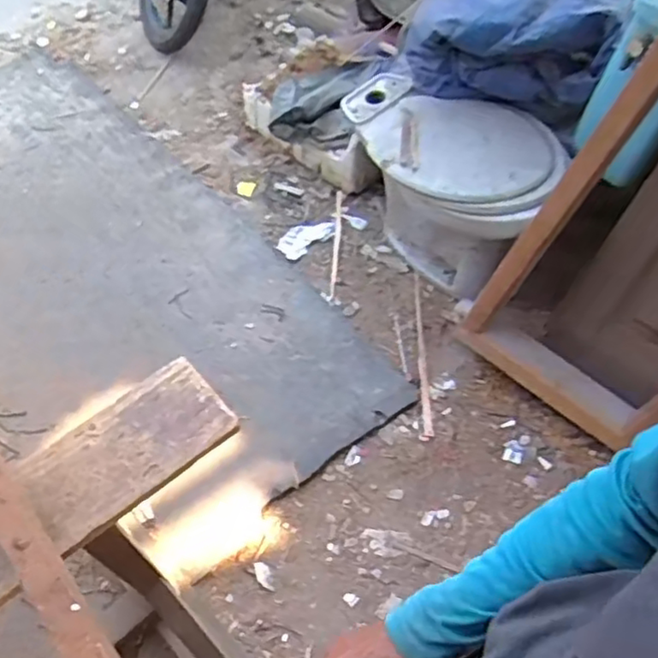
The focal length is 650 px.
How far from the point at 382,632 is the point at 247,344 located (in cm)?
127.2

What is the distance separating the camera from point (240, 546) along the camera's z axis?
4.682ft

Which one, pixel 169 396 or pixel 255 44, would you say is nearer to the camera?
pixel 169 396

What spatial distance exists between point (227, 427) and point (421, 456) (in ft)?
2.949

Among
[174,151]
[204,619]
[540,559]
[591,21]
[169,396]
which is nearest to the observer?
[540,559]

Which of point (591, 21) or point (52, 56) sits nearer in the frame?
point (591, 21)

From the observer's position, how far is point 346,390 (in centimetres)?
166.3

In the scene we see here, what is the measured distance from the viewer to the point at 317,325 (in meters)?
1.801

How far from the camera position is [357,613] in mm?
1371

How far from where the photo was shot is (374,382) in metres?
1.681

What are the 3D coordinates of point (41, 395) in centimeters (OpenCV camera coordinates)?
(-75.4, 17.3, 162.7)

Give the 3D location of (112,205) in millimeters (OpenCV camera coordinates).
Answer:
(-690, -389, 2063)

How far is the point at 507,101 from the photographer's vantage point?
1680mm

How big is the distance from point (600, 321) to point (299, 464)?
81.8 centimetres

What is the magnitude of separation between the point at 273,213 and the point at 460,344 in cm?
71.2

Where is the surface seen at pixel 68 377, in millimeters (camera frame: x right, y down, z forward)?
(-692, 128, 1665)

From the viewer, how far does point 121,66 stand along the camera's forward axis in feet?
8.279

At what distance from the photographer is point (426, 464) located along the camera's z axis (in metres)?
1.589

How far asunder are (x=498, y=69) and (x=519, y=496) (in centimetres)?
97.8

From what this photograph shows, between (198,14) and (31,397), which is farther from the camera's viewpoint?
(198,14)

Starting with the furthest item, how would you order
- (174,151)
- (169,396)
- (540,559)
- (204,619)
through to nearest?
(174,151) → (204,619) → (169,396) → (540,559)

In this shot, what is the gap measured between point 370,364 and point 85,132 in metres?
1.328

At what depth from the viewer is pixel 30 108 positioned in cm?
236.0
